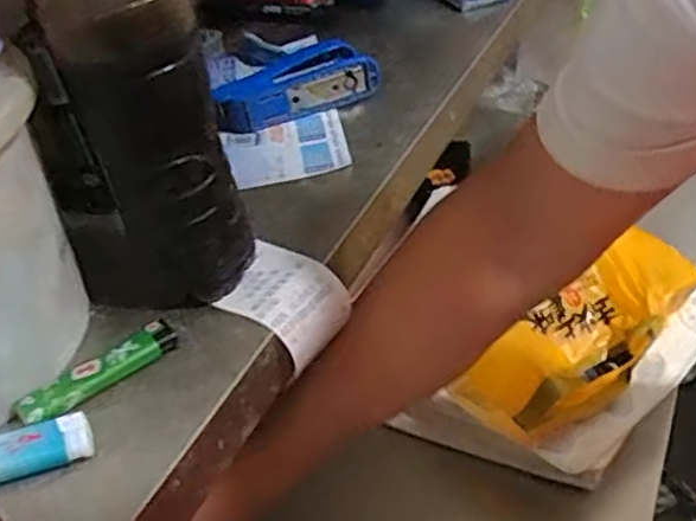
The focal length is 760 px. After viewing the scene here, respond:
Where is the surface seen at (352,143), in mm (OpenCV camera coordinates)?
(4, -82, 529)

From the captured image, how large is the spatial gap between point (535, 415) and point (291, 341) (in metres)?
0.270

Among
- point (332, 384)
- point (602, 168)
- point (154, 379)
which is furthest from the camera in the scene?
point (332, 384)

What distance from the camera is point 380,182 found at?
1.630ft

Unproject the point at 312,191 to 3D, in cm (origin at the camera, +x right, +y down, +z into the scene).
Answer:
(-2.3, -4.5, 49.7)

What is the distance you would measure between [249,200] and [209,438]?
17.6 cm

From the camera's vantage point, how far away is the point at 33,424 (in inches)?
14.27

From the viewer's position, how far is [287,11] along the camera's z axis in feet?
2.316

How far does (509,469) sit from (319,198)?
0.319 m

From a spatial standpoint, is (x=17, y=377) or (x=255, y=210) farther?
(x=255, y=210)

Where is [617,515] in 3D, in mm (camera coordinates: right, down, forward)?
(224, 212, 627)

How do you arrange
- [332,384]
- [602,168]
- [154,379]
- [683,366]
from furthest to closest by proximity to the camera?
[683,366], [332,384], [154,379], [602,168]

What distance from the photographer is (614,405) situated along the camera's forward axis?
623 mm

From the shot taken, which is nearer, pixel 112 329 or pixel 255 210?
pixel 112 329

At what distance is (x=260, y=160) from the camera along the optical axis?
0.530 metres

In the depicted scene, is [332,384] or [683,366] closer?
[332,384]

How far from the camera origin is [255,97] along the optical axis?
54.9 centimetres

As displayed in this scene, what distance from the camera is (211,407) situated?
0.368m

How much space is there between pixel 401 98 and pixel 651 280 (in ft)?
0.915

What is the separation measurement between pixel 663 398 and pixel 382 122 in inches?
13.15

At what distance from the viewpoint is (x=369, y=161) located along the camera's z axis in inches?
20.15

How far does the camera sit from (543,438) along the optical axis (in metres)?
0.599

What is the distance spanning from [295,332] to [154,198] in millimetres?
101
